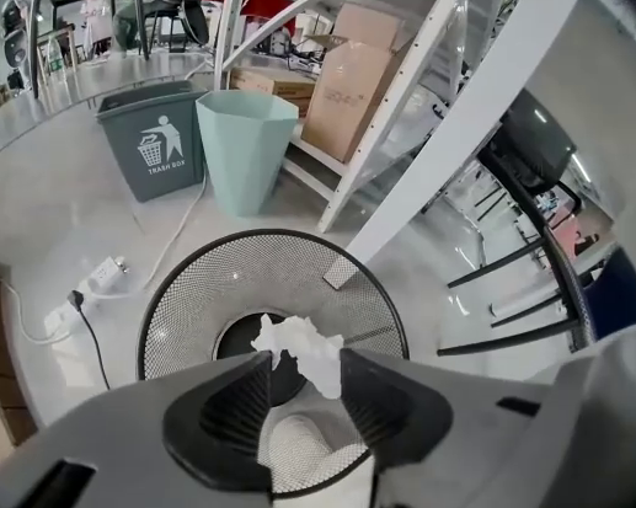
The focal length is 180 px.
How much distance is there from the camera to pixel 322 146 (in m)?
0.495

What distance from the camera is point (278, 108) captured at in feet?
1.380

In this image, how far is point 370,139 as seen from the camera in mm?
359

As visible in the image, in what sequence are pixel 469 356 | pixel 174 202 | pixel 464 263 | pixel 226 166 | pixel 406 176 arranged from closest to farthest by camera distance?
pixel 406 176 < pixel 226 166 < pixel 174 202 < pixel 469 356 < pixel 464 263

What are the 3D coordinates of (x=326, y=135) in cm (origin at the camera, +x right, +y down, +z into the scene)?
(2.7, -32.5, 46.6)

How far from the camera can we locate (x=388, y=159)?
2.229ft

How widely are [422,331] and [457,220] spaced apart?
936mm

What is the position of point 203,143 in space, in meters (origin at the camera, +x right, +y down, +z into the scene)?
(-0.256, -0.257, 0.346)

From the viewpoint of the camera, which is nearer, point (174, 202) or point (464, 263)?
point (174, 202)

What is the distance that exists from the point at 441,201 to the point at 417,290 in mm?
880

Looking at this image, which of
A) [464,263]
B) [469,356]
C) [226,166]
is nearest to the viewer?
[226,166]

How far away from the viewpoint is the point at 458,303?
659 mm

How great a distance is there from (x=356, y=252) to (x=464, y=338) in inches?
24.08

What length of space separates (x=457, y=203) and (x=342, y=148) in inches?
52.04

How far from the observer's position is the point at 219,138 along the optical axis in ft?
1.014

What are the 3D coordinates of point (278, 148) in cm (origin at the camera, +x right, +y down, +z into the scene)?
(-8.6, -24.0, 38.3)

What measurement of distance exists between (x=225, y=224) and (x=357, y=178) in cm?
37.7

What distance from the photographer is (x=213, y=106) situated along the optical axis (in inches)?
13.65

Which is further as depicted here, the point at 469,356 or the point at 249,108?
the point at 469,356

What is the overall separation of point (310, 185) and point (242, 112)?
0.283 m

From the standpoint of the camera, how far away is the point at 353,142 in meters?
0.446

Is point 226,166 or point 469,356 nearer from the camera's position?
point 226,166

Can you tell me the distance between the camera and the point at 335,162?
1.640ft
